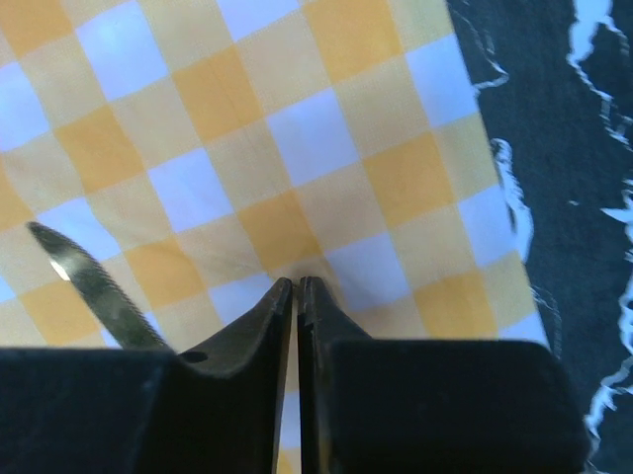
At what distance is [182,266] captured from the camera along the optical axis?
15.2 cm

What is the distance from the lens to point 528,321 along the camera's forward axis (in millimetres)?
148

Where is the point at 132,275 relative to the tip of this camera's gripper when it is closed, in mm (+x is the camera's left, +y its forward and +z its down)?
(66, 5, -3)

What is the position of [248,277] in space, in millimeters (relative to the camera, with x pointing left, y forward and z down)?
(27, 151, 14)

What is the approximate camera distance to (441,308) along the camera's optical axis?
0.149 meters

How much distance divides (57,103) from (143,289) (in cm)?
7.6

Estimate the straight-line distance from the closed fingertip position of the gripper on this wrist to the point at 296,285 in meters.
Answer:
0.001

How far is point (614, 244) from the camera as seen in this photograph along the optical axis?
0.460ft

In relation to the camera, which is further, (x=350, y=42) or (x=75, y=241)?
(x=75, y=241)

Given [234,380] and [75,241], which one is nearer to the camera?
[234,380]

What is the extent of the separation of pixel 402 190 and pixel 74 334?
14.6 cm

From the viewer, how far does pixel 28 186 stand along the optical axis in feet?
0.485

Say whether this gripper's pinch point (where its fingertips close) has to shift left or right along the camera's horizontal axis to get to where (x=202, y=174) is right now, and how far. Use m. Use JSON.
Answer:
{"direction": "left", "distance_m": 0.034}

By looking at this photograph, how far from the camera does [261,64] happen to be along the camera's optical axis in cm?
13.2

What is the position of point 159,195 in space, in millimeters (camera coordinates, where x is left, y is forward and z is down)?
(59, 145, -17)

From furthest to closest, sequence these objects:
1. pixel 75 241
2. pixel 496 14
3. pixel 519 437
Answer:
pixel 75 241
pixel 496 14
pixel 519 437

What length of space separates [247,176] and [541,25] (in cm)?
11.0

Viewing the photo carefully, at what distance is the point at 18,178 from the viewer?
0.147 metres

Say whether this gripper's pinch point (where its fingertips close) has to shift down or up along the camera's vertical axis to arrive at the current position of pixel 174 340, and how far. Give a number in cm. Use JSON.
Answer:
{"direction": "down", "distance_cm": 2.4}

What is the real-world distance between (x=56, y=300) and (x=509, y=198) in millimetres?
182

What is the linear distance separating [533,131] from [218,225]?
0.384 ft

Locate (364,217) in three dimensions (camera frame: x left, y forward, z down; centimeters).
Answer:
(-1.7, 14.2, -0.8)

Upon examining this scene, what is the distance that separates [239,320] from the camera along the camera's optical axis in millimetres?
100

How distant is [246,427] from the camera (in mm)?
61

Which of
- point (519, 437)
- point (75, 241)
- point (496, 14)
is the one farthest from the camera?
point (75, 241)

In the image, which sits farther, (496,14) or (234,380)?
(496,14)

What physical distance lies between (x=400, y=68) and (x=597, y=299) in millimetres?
113
